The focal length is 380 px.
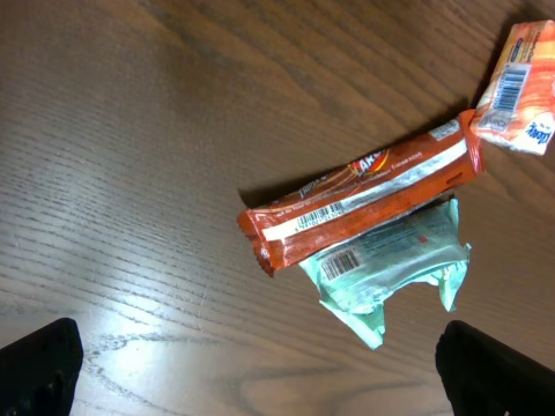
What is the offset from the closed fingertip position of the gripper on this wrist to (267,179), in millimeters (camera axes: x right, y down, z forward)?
(-1, -53, 153)

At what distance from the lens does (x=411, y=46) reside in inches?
9.65

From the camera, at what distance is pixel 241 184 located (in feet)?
0.800

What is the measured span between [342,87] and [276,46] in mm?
49

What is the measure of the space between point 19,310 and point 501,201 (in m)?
0.359

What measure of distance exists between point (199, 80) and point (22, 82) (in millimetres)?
95

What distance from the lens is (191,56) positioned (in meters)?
0.212

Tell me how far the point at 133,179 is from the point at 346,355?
0.221 meters

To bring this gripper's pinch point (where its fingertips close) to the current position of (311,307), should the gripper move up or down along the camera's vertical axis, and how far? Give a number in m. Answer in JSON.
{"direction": "down", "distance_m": 0.043}

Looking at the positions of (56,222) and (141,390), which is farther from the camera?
(141,390)

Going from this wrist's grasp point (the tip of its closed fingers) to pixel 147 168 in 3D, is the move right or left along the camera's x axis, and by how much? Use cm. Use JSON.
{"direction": "left", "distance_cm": 7.3}

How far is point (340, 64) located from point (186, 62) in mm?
95

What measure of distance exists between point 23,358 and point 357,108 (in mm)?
226

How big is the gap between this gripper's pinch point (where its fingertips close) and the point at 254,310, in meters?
0.188

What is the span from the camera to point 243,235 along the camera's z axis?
25.6 centimetres

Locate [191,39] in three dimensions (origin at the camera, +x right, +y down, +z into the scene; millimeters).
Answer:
(-49, -95, 209)

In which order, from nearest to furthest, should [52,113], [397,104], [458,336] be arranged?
[458,336] < [52,113] < [397,104]

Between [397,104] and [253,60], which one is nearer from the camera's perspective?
[253,60]

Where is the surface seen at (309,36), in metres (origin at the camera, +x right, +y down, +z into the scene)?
(0.019, -0.103, 0.226)

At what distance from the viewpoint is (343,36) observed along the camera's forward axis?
231 mm

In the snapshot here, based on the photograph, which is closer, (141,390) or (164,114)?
(164,114)

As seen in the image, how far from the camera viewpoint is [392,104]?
25.4cm

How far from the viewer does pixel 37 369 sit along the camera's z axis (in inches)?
3.07

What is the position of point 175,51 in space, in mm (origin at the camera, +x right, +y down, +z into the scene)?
(-58, -89, 209)

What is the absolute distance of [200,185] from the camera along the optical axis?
23.7 centimetres

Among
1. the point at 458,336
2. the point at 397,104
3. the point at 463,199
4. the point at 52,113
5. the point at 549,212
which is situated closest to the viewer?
the point at 458,336

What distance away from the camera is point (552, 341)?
0.381 meters
